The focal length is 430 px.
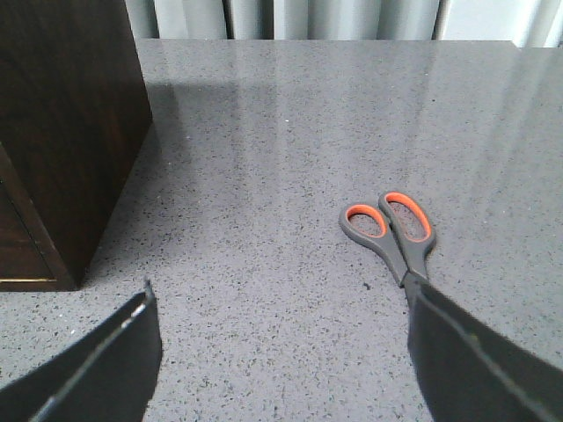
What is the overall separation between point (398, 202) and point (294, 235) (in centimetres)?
10.7

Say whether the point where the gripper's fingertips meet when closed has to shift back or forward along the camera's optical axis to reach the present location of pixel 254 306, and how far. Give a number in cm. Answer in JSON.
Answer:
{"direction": "forward", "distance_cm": 20.8}

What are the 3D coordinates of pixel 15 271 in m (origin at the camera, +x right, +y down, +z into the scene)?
(-0.197, 0.051, 0.318)

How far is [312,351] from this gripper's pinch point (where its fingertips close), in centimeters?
19.6

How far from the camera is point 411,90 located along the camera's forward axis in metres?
0.57

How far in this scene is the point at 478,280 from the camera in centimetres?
34.2

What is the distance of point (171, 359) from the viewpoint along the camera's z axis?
0.29 m

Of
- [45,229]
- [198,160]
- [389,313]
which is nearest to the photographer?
[45,229]

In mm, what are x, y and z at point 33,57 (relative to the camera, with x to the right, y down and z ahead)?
(-156, -90, 270)

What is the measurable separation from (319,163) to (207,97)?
198 mm

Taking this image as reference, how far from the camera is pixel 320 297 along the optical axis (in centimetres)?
33.1

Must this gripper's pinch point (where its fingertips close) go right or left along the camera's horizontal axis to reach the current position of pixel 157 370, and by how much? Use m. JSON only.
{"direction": "left", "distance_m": 0.032}

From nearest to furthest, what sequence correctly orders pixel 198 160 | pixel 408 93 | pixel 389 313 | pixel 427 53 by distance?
pixel 389 313, pixel 198 160, pixel 408 93, pixel 427 53

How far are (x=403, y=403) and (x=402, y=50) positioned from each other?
0.54m

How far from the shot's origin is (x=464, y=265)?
0.35 m

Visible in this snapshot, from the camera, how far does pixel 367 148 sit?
1.566 ft

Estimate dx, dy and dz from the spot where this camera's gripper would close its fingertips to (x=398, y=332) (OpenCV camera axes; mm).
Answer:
(80, 62, 192)

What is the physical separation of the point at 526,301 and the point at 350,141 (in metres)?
0.24

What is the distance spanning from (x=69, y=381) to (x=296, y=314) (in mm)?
257

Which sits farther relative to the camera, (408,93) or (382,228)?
(408,93)

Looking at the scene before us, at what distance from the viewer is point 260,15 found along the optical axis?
69.6 centimetres

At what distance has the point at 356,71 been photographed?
614mm

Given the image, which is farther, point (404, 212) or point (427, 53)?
point (427, 53)

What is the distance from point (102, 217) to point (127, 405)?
0.31 m

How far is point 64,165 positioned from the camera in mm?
310

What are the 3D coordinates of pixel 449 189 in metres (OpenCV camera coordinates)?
(0.162, -0.012, 0.424)

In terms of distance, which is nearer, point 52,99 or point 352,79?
point 52,99
